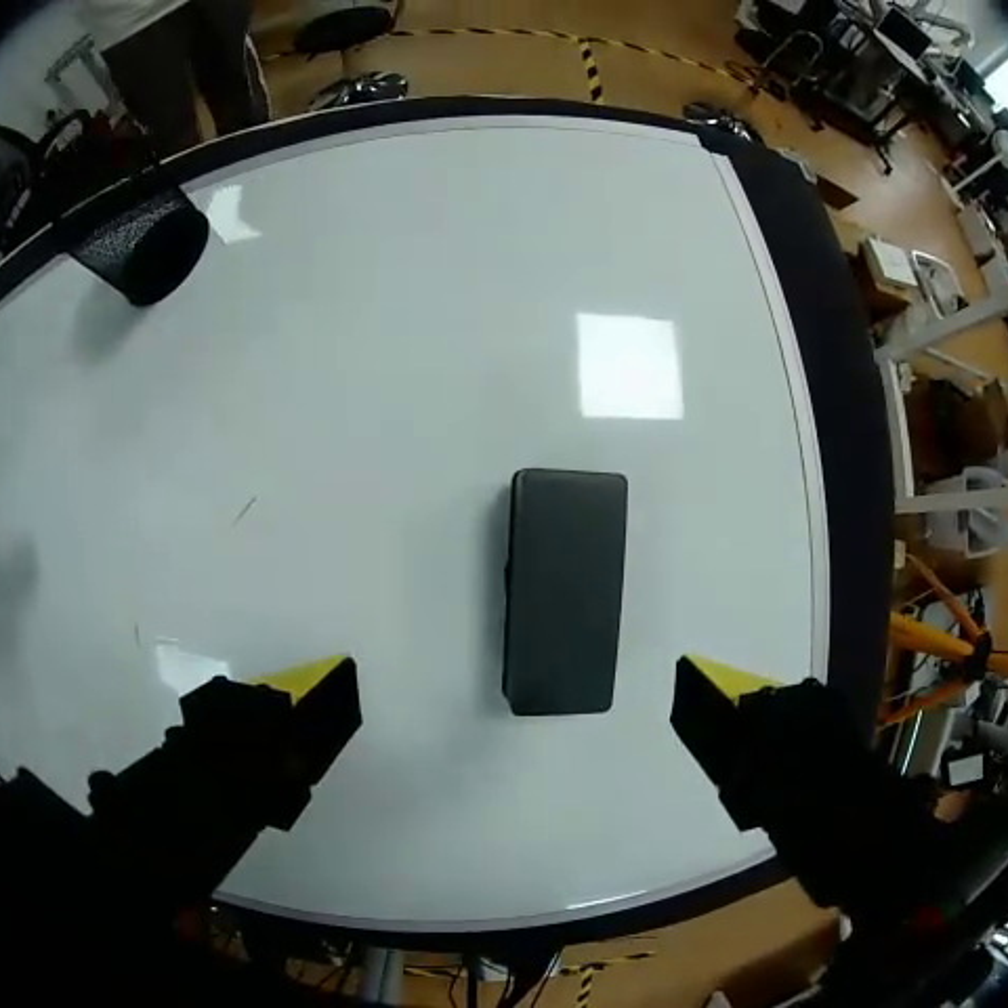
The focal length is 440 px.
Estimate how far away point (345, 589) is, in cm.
21.4
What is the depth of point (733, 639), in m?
0.226
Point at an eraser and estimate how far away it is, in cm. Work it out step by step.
Location: (565, 568)
Opposite edges: (507, 590), (621, 596)
Apparent span = √((621 - 507)² + (596 - 590)²) = 114 px
Actual span ≈ 4.7 cm
Depth = focal length · actual span / apparent span = 440 · 4.7 / 114 = 18.1 cm
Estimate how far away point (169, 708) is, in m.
0.202
